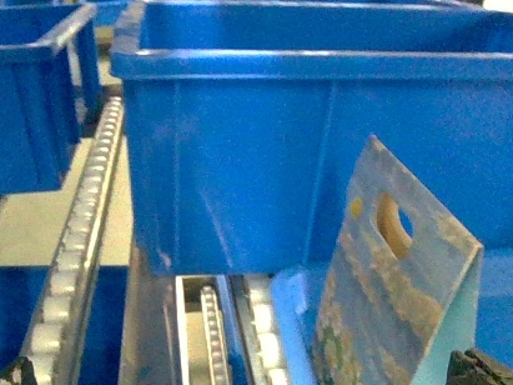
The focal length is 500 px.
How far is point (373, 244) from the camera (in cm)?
25.2
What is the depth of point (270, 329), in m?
0.388
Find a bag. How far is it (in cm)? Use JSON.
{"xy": [392, 336], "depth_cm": 22.8}
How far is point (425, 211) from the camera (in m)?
0.211
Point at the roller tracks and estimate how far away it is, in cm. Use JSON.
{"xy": [81, 261], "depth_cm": 48.6}
